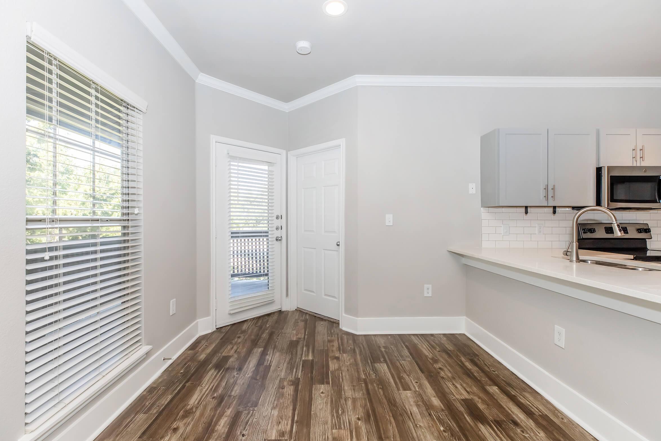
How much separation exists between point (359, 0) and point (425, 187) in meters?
1.71

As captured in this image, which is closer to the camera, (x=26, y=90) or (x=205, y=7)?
(x=26, y=90)

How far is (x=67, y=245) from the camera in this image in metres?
1.44

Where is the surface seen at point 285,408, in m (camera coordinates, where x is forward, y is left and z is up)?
(1.83, 0.28, -1.15)

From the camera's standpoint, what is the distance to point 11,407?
1144 mm

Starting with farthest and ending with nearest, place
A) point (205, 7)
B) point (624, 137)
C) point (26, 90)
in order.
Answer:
1. point (624, 137)
2. point (205, 7)
3. point (26, 90)

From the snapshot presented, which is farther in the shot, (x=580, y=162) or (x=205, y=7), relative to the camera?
(x=580, y=162)

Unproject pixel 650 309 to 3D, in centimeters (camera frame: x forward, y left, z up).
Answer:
(133, -142, -40)

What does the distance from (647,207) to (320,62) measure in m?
3.14

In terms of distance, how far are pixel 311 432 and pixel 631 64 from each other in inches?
155

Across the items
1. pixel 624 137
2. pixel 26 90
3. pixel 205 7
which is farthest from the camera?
pixel 624 137

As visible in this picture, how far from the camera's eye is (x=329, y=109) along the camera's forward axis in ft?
10.8

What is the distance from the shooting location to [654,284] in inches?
53.0

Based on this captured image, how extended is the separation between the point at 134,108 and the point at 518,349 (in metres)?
3.25

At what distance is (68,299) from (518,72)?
386 centimetres

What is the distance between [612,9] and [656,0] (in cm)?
22

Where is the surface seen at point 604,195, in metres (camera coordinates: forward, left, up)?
(2.61, -2.38, 0.22)

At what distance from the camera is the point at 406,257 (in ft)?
9.94

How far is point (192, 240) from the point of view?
2845mm

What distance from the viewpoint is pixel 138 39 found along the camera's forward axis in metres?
2.01

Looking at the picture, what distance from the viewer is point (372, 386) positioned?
2.06 meters

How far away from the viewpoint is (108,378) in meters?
1.65

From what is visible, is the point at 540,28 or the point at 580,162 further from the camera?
the point at 580,162
